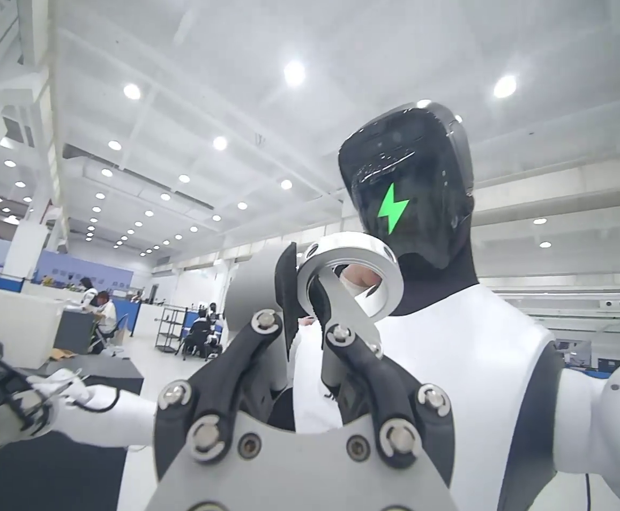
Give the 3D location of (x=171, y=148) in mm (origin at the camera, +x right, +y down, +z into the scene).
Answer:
(-2775, -2161, 5068)

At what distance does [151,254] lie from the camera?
6829mm

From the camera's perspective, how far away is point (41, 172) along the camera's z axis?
5017mm

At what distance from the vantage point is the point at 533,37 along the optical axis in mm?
2948

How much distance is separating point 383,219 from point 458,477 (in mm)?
282

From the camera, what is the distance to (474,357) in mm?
227

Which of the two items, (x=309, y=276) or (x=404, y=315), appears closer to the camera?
(x=309, y=276)

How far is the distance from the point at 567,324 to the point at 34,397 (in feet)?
29.443

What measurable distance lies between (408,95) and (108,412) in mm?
4609

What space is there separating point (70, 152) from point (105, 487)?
709.8 cm

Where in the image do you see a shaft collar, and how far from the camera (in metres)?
[344, 247], 0.115 metres

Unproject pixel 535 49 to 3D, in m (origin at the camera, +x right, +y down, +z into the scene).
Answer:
(2.844, -2.605, 3.055)

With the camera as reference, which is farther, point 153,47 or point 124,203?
point 124,203

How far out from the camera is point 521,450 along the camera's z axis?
184 millimetres

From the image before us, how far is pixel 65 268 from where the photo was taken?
5538 millimetres

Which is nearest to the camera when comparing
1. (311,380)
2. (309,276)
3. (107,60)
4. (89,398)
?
(309,276)

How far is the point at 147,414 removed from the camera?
465mm

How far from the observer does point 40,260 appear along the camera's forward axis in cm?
523.5
